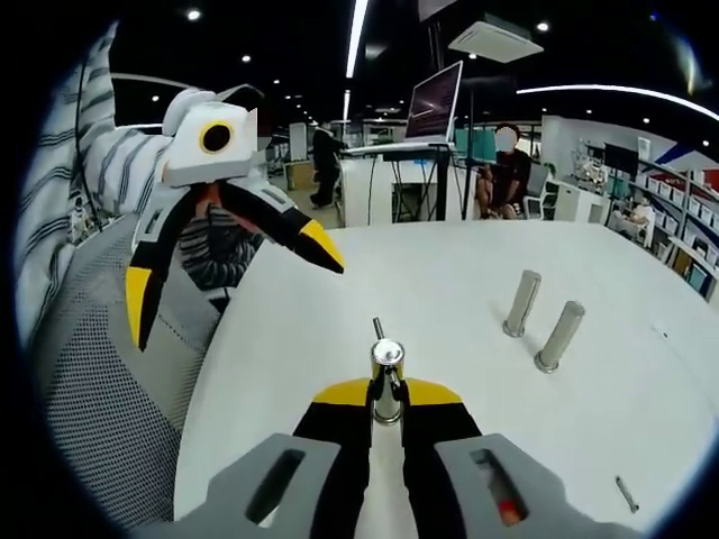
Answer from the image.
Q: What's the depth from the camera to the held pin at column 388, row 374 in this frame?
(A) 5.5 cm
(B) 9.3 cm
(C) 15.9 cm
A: B
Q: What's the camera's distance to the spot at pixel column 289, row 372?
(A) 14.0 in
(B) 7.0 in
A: B
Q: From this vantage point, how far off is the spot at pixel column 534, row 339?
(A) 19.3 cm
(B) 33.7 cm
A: A
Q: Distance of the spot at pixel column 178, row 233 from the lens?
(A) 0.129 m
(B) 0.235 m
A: A
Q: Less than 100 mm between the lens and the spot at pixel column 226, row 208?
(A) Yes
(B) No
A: B
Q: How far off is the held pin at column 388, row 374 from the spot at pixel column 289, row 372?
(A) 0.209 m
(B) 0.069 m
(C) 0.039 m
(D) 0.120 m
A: D
